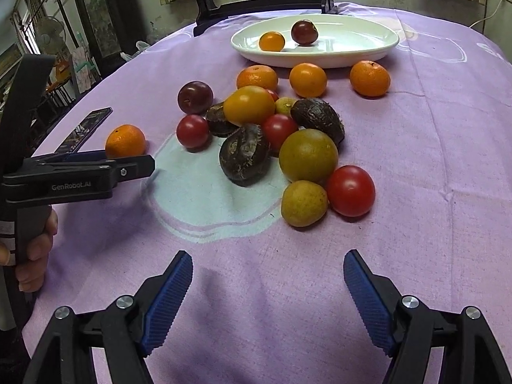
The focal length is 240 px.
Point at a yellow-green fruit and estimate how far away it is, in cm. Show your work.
Location: (305, 200)
Edge pixels: (281, 203), (328, 203)
Size in pixels = 328 − 281 = 47 px
Real size ≈ 2.7 cm
Depth = focal length × real size / size in pixels = 240 × 2.7 / 47 = 13.8 cm
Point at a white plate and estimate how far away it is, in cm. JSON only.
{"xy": [348, 40], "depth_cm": 32.4}
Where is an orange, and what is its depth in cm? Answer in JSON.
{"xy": [370, 78], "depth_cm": 20.5}
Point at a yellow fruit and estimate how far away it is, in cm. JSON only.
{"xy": [283, 105], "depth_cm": 19.5}
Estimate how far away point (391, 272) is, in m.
0.116
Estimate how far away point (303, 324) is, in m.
0.110
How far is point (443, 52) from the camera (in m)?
0.270
